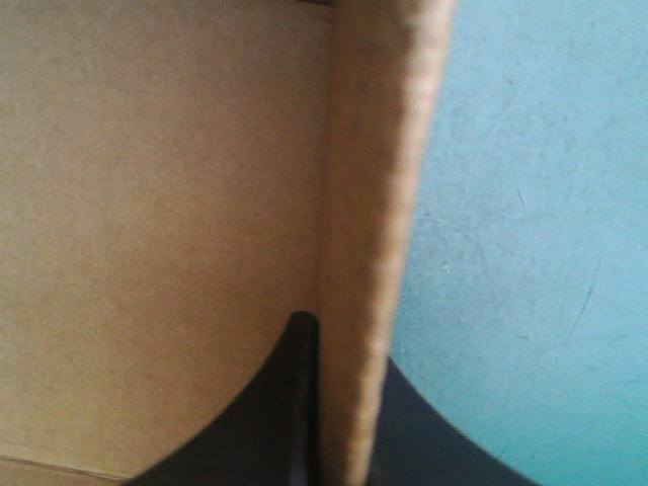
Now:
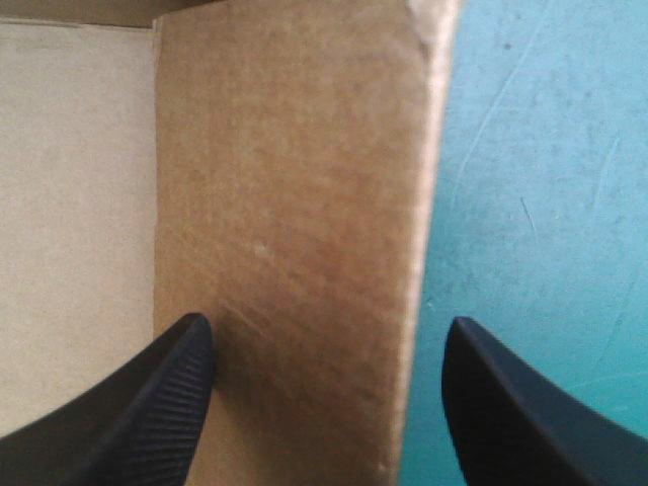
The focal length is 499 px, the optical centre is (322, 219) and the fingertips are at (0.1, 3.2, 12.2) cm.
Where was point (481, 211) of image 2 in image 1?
[488, 195]
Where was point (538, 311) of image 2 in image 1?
[529, 279]
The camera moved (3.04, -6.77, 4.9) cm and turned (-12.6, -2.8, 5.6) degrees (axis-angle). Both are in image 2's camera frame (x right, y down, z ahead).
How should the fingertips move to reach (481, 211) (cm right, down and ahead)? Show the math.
In image 1: (488, 195)
Lens distortion: small
Corrected for the turn = (488, 195) rotated by (12.6, 2.8, -5.6) degrees = (514, 62)
Shift in y = 62 − 211 = -149 px
Pixels from centre = 62 − 219 = -157 px
Depth = (focal length × move down − pixels from centre × move ahead) ÷ shift = (499 × (-6.77) − (-157) × 4.9) ÷ (-149) = (-3378.23 − (-769.3)) ÷ (-149) = -2608.93 ÷ (-149) = 17.5 cm
Right of the camera = (x − centre x) × depth ÷ focal length = (481 − 322) × 17.5 ÷ 499 = 5.6 cm
Down from the camera = (y − centre y) × depth ÷ focal length = (211 − 219) × 17.5 ÷ 499 = -0.3 cm
From the fingertips = (right, down, depth) − fingertips = (5.6, -0.3, 17.5) − (0.1, 3.2, 12.2) = (5.5, -3.5, 5.3) cm
Between the fingers? no
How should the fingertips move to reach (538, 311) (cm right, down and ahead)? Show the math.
In image 1: (529, 279)
Lens distortion: small
Corrected for the turn = (529, 279) rotated by (12.6, 2.8, -5.6) degrees = (558, 147)
Shift in y = 147 − 311 = -164 px
Pixels from centre = 147 − 219 = -72 px
Depth = (focal length × move down − pixels from centre × move ahead) ÷ shift = (499 × (-6.77) − (-72) × 4.9) ÷ (-164) = (-3378.23 − (-352.8)) ÷ (-164) = -3025.43 ÷ (-164) = 18.4 cm
Right of the camera = (x − centre x) × depth ÷ focal length = (538 − 322) × 18.4 ÷ 499 = 8.0 cm
Down from the camera = (y − centre y) × depth ÷ focal length = (311 − 219) × 18.4 ÷ 499 = 3.4 cm
From the fingertips = (right, down, depth) − fingertips = (8.0, 3.4, 18.4) − (0.1, 3.2, 12.2) = (7.9, 0.2, 6.2) cm
Between the fingers? no
